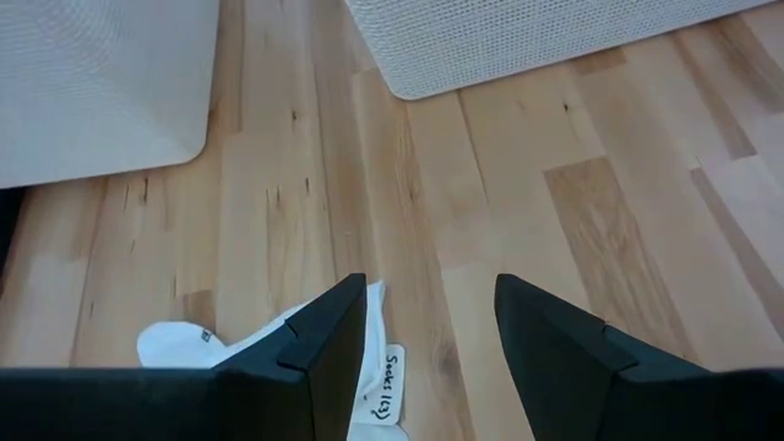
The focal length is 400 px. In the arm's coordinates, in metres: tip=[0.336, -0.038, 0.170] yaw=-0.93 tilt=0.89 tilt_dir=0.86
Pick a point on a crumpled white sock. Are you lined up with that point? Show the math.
Crumpled white sock: at (184, 346)
Spot straight below the gripper: (480, 377)
Error right in the image ≈ -0.210 m
Error up in the image ≈ 0.027 m
Image right, in the arm's axes = (cos(yaw), sin(yaw)) = (cos(-0.93), sin(-0.93)) = (0.598, -0.802)
Image up, in the arm's axes = (-sin(yaw), cos(yaw)) = (0.802, 0.598)
Move = error right · image right + error up · image up = -0.210 · (0.598, -0.802) + 0.027 · (0.802, 0.598) = (-0.104, 0.185) m
Goal = tip + move = (0.336, -0.038) + (-0.104, 0.185) = (0.232, 0.147) m
Distance to move = √((-0.104)² + 0.185²) = 0.212 m
Lined up (within 0.02 m)? 0.212 ≥ 0.02, so no
